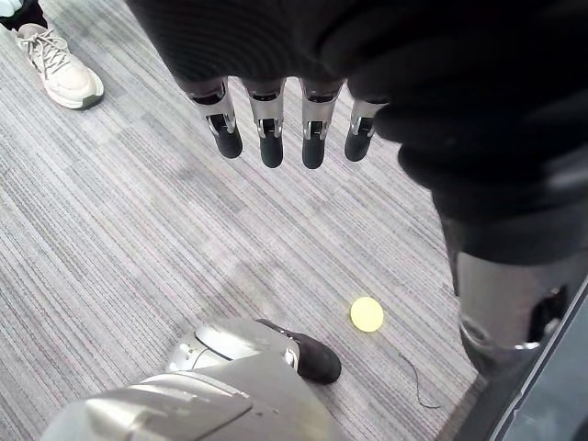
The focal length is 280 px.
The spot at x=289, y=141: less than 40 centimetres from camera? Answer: No
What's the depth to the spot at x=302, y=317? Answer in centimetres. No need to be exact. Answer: About 55 centimetres.
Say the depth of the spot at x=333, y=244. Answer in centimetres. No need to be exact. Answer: About 60 centimetres from the camera.
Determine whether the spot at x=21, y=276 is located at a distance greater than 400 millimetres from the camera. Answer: Yes
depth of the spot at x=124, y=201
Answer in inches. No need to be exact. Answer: I'd say 23 inches.
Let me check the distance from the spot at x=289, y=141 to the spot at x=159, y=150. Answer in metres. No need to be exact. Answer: My estimate is 0.30 metres.
